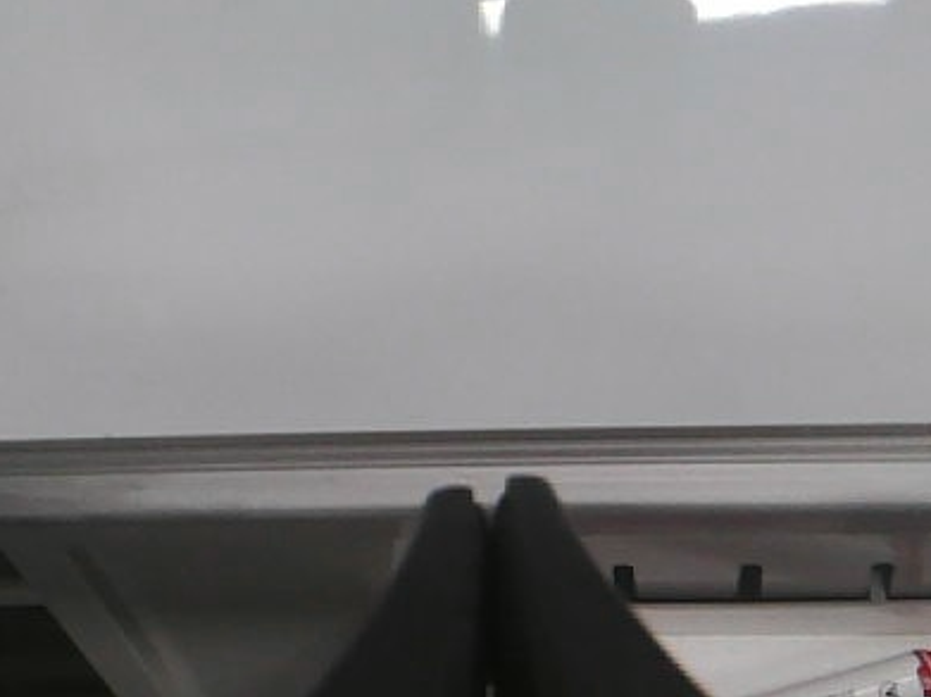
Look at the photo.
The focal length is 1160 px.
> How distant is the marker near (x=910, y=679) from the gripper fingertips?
0.300 m
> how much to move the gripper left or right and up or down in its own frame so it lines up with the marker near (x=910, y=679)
right 0.133 m, down 0.183 m
